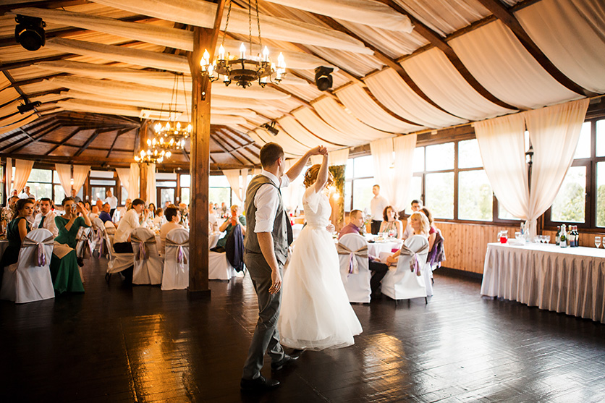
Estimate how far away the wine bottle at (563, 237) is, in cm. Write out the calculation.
Endpoints: (563, 224), (563, 247)
Physical span ≈ 35.3 cm
Span in the image = 247 − 224 = 23 px
Focal length ≈ 380 px
Distance from the camera = focal length × physical span / span in the image = 380 × 35.3 / 23 = 583.2 cm
